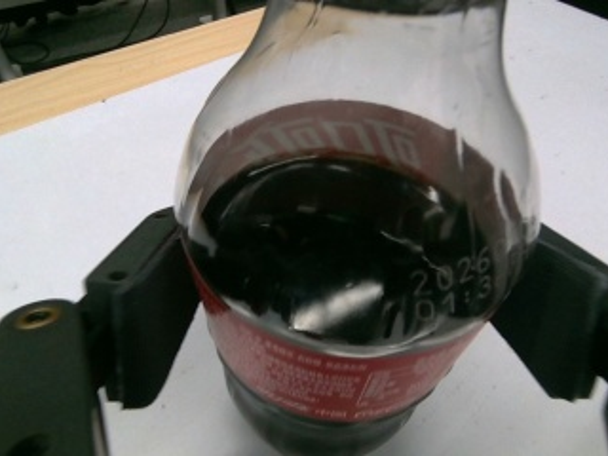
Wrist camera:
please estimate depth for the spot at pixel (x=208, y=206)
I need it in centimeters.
7 centimeters

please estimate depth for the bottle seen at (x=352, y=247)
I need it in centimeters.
6 centimeters

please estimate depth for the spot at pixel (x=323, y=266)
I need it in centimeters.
6 centimeters

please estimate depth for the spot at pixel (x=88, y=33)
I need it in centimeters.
144 centimeters

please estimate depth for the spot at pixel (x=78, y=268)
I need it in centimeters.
17 centimeters

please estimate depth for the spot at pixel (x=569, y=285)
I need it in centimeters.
8 centimeters

